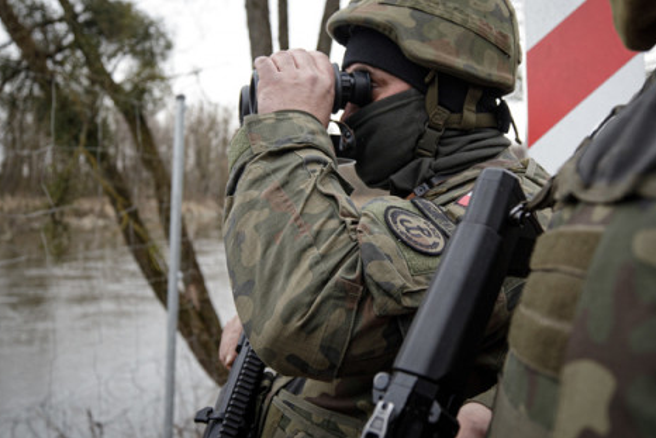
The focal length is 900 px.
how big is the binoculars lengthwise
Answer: approx. 19 cm
